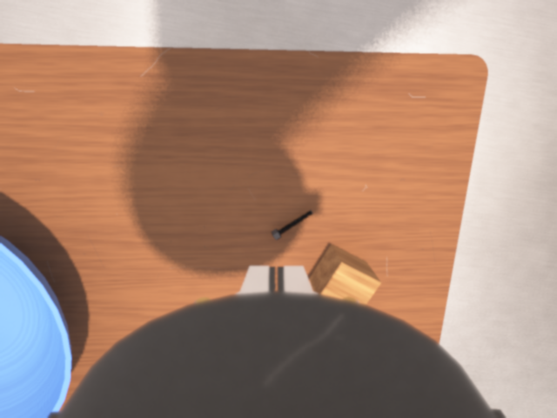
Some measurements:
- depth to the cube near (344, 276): 192 millimeters.
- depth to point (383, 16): 180 millimeters.
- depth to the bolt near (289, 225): 207 millimeters.
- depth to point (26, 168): 192 millimeters.
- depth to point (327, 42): 182 millimeters.
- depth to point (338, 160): 201 millimeters.
